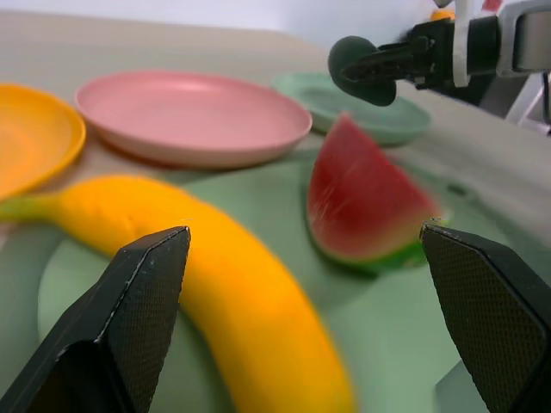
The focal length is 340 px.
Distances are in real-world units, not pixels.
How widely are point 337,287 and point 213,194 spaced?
10.0cm

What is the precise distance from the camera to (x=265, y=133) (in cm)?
31.0

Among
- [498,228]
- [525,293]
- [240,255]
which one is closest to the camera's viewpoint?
[525,293]

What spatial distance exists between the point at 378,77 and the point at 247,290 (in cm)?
24.5

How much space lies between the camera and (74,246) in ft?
0.53

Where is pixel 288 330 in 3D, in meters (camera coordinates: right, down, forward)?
(0.004, 0.039, 0.107)

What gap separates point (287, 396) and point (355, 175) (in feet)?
0.39

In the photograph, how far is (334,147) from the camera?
0.21 meters

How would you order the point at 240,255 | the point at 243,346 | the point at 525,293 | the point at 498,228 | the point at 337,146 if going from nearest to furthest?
1. the point at 525,293
2. the point at 243,346
3. the point at 240,255
4. the point at 337,146
5. the point at 498,228

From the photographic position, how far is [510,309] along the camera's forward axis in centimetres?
6.3

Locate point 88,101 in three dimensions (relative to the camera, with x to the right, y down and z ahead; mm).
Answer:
(-154, -87, 275)

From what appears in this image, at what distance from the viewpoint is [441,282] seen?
0.09m

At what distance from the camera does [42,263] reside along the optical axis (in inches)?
5.98

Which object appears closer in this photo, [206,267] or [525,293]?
[525,293]

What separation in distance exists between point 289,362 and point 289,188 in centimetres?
15.7

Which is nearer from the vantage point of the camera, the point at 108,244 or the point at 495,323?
the point at 495,323

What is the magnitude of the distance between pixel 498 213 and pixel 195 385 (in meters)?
0.27

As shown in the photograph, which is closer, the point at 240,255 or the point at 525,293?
the point at 525,293

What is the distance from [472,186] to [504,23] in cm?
13.3

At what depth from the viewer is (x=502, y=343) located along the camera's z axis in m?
0.07

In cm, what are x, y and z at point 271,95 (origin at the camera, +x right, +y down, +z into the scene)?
(-0.5, -11.7, 35.5)

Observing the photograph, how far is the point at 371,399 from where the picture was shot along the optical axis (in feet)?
0.41

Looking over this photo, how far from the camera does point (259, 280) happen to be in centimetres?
12.2
